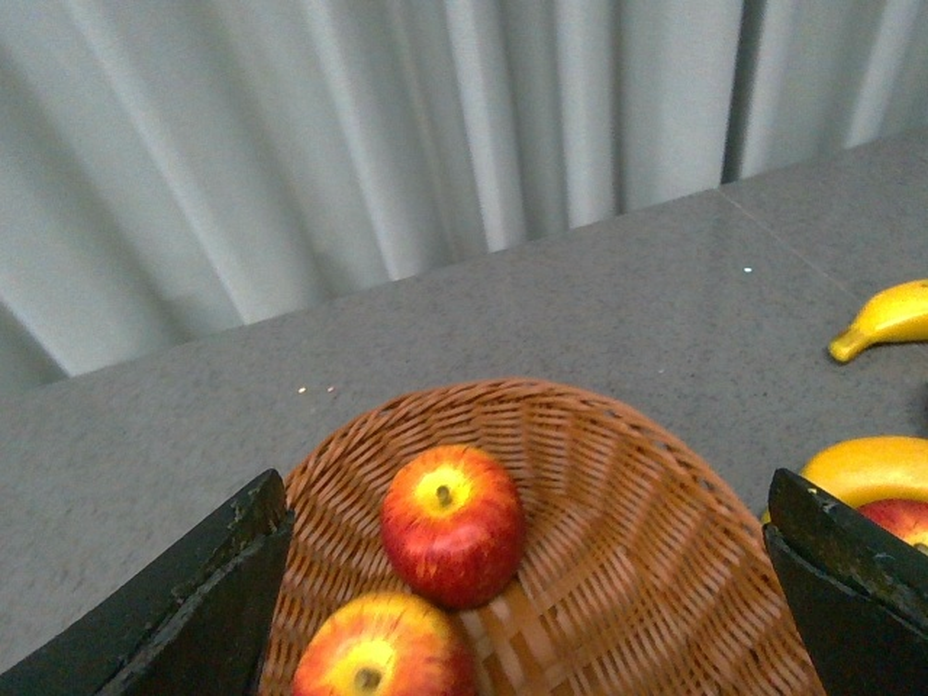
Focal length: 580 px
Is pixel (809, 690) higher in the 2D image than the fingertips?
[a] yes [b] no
[b]
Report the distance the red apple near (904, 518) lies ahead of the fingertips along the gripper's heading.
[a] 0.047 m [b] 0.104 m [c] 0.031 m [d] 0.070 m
[b]
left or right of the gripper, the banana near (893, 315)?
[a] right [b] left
[a]
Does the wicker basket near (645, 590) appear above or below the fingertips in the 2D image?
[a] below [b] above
[a]
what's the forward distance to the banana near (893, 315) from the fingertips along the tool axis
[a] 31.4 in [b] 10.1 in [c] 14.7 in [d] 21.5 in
[b]
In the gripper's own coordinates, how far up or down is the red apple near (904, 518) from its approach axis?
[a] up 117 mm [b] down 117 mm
[b]
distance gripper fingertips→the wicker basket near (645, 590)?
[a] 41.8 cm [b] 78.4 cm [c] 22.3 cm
[c]
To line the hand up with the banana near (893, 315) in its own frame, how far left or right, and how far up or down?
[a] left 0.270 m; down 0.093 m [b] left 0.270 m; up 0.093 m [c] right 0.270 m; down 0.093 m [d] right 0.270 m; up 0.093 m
[c]
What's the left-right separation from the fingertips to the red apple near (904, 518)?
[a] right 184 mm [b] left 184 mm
[a]
